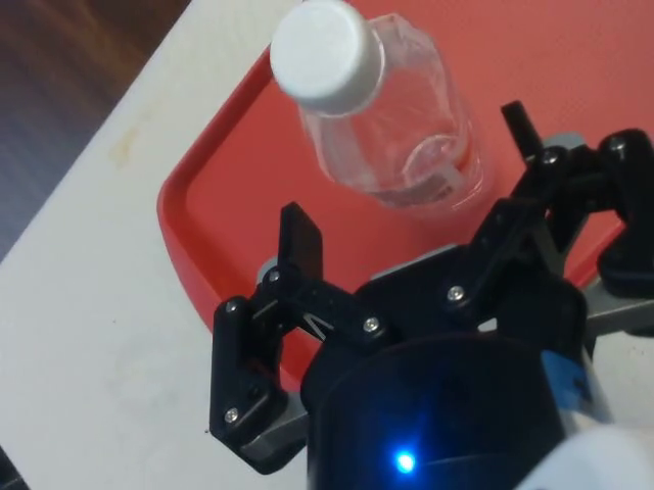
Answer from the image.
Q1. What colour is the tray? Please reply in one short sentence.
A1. The tray is red.

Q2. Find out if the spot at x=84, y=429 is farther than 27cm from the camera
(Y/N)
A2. Y

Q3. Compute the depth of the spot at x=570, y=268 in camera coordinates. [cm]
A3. Around 37.1cm

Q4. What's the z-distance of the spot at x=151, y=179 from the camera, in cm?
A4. Around 48.7cm

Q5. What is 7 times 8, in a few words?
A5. It is 56.

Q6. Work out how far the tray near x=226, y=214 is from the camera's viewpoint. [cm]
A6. Around 45.9cm

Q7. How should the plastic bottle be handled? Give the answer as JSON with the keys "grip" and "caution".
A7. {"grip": "hold it gently around the sides of its body", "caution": "avoid squeezing hard, as thin plastic can dent"}

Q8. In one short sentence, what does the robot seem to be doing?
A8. The gripper seems to be picking up or putting down a clear bottle.

